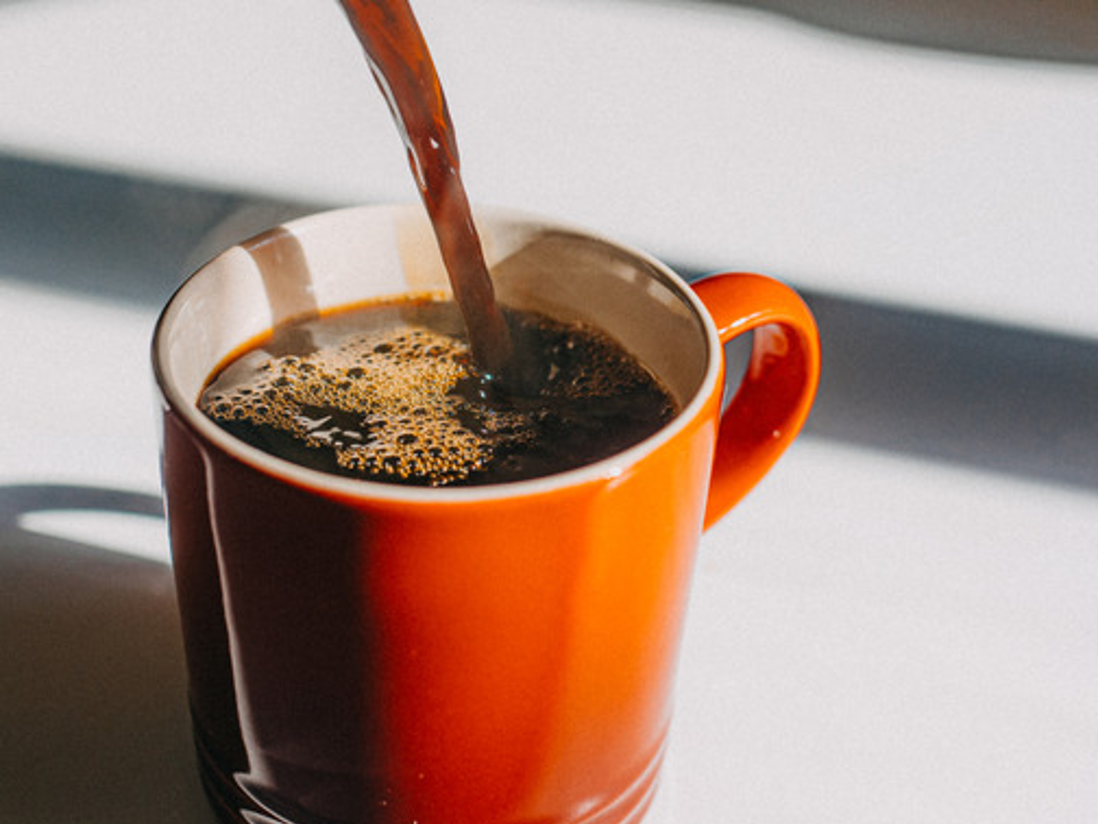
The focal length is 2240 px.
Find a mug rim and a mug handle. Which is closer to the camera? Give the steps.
Mug rim: pixel (438, 491), depth: about 32.1 cm
Mug handle: pixel (761, 382), depth: about 39.3 cm
Depths: 32.1 < 39.3
Closer to the camera: mug rim
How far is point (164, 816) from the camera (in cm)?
39.2
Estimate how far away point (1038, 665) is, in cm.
42.9
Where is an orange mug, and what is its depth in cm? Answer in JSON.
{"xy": [454, 600], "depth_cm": 33.0}
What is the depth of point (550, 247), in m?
0.392
